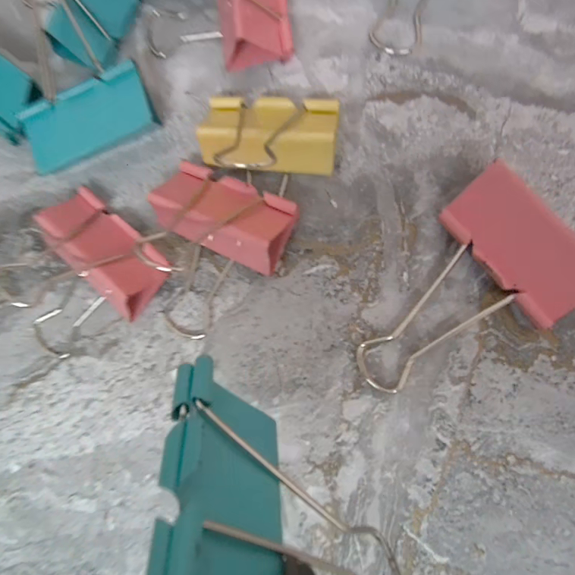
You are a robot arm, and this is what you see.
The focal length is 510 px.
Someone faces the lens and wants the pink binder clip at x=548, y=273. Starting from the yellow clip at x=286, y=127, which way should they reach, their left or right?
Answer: left
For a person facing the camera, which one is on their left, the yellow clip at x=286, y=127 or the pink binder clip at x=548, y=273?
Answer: the pink binder clip
